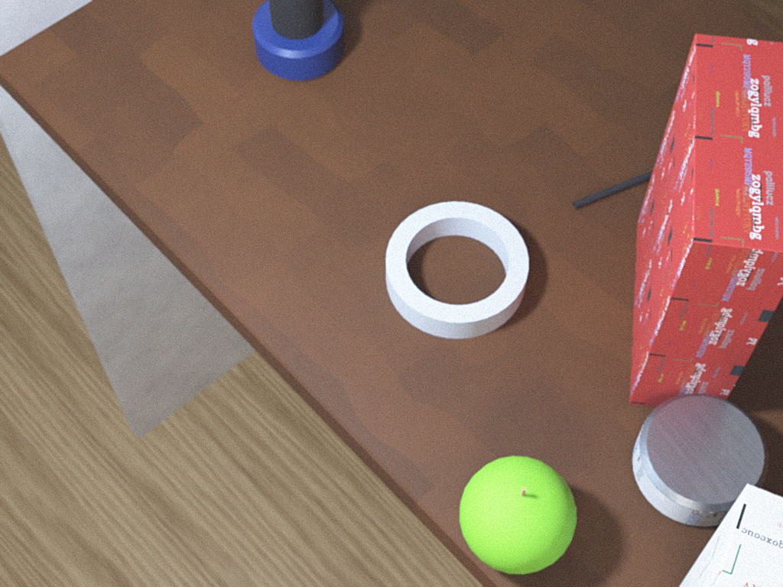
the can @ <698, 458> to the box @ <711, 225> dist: 7.4 inches.
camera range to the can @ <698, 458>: 31.9 inches.
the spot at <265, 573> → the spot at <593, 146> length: 32.6 inches.
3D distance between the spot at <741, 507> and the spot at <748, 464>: 7.1 inches.
